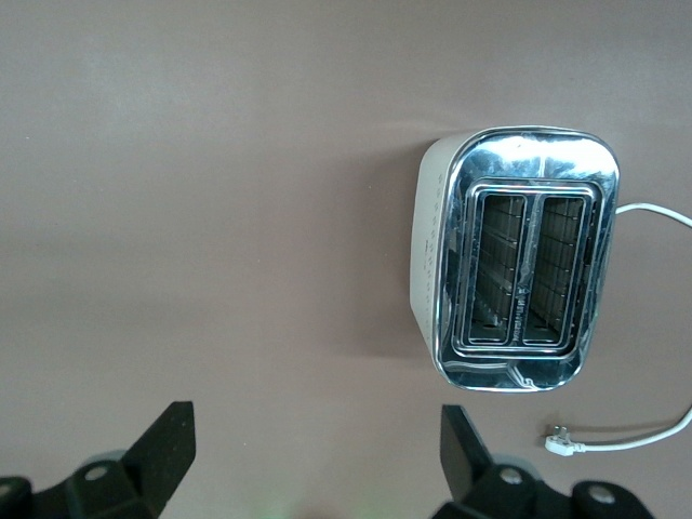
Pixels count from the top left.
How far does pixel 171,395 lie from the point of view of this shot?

Pixel 171,395 sits about 602 millimetres away.

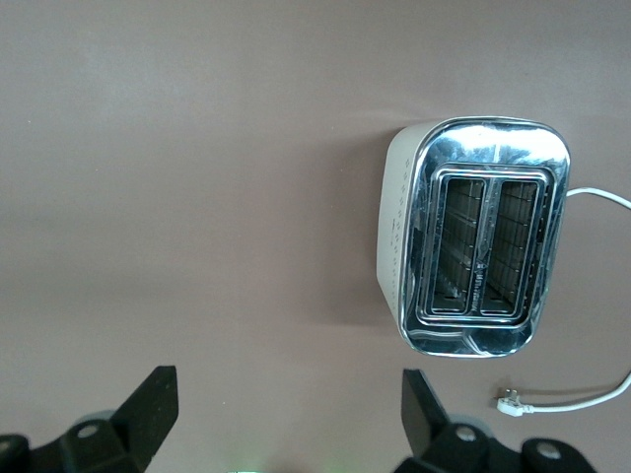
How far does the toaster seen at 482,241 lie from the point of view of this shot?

The toaster seen at 482,241 sits about 384 millimetres away.

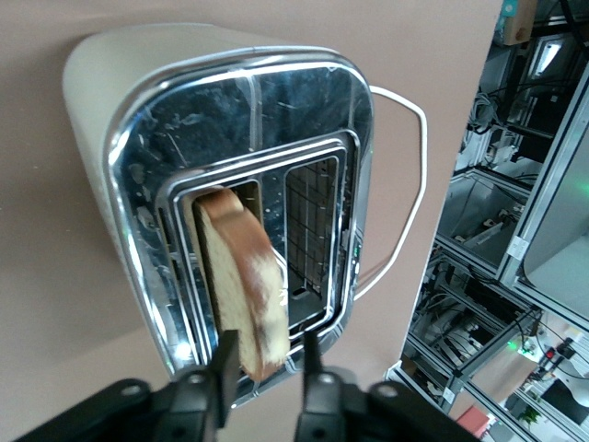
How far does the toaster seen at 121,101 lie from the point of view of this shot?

The toaster seen at 121,101 sits about 138 millimetres away.

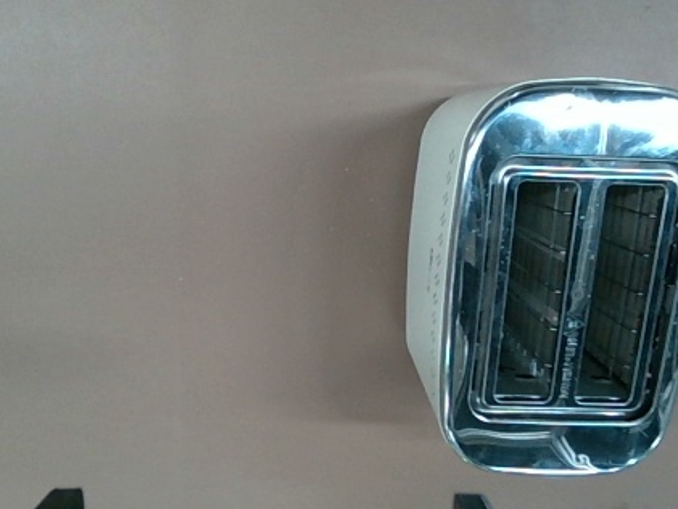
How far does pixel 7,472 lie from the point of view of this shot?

Pixel 7,472 sits about 579 millimetres away.

